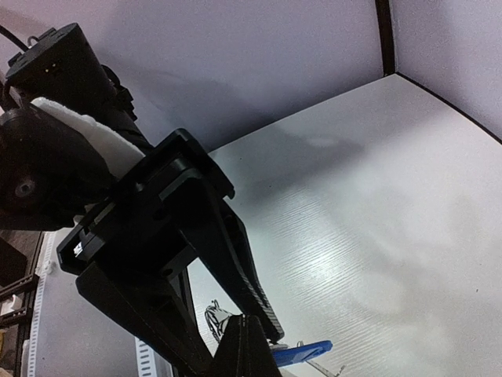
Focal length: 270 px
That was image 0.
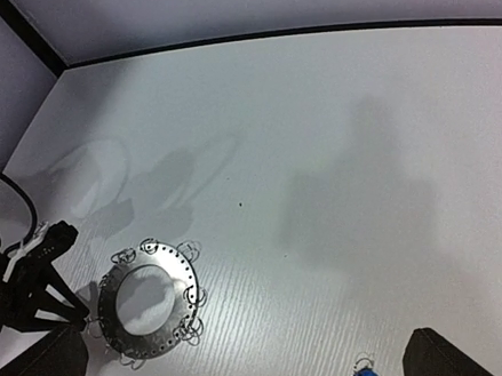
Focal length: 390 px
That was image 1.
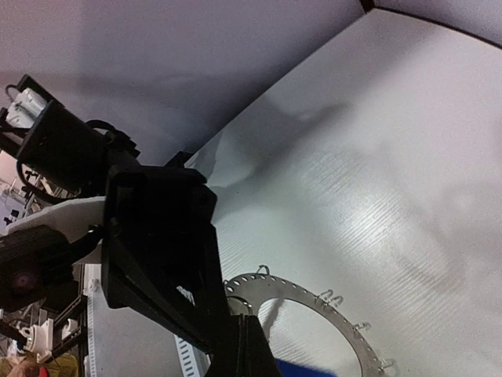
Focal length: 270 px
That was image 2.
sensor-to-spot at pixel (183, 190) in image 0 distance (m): 0.110
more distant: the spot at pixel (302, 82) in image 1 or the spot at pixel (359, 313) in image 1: spot at pixel (302, 82) in image 1
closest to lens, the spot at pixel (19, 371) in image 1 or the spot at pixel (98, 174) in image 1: spot at pixel (19, 371) in image 1
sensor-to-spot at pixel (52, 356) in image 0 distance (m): 0.415
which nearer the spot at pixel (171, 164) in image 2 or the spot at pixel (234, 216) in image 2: spot at pixel (234, 216) in image 2
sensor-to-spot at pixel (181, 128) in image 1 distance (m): 0.556
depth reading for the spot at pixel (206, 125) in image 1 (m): 0.538
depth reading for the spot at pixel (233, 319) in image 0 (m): 0.086
